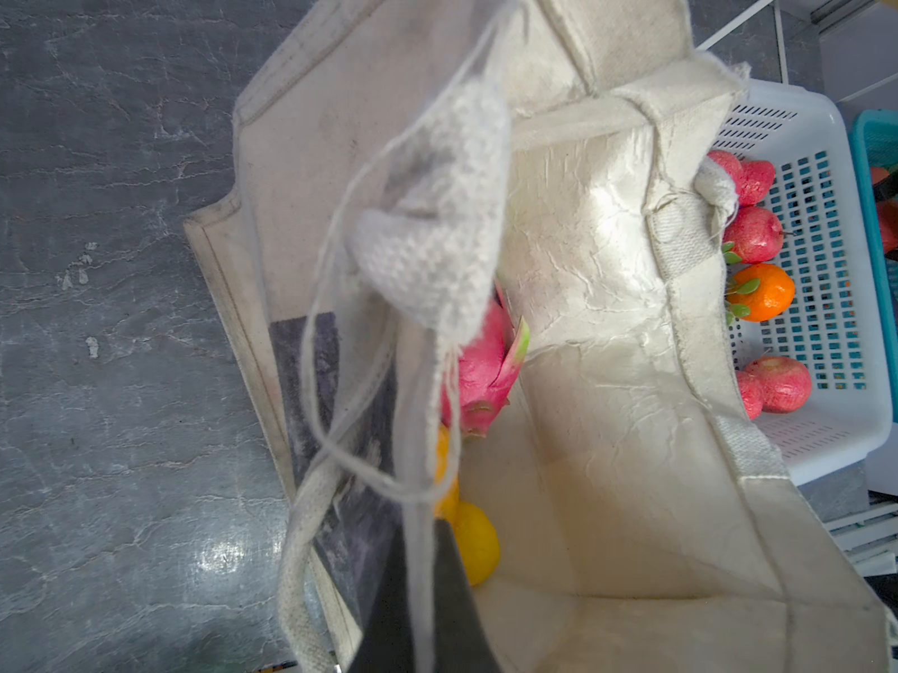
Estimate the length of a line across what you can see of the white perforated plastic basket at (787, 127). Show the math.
Actual size: about 35.7 cm
Edges: (766, 82), (827, 473)
Size in pixels = sqrt((827 - 766)^2 + (473 - 82)^2) = 396 px
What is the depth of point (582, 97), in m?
0.131
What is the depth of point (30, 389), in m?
0.256
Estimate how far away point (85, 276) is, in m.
0.271
